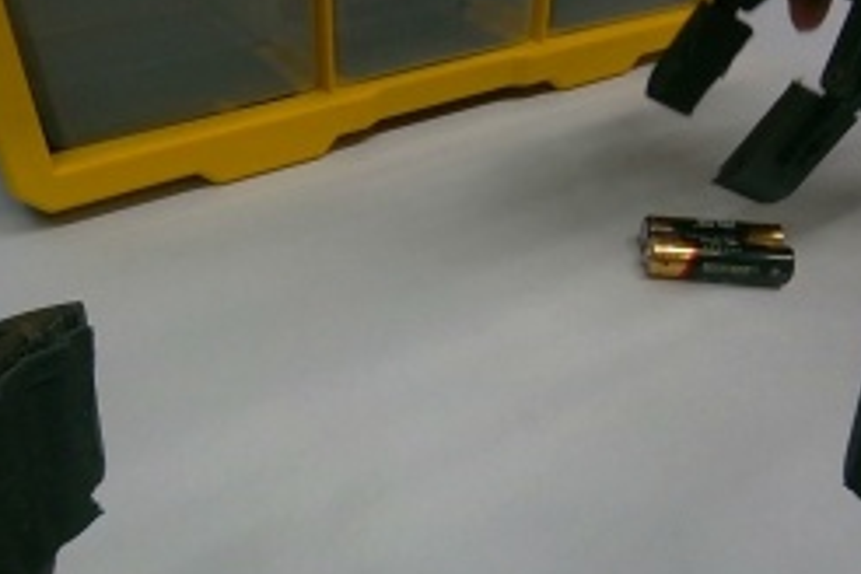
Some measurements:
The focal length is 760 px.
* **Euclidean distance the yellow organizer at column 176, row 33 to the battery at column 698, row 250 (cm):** 20.9
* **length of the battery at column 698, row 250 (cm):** 5.2
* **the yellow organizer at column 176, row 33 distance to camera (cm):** 28.7
